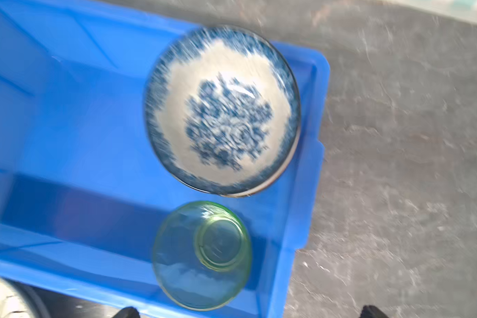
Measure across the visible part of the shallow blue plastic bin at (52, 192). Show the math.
Real size ≈ 24.3 cm
Edge pixels: (84, 298), (147, 13)
Size in the image = √((147 - 84)² + (298 - 13)²) = 292 px
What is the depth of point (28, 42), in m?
0.277
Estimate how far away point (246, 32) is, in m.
0.172
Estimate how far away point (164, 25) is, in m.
0.216
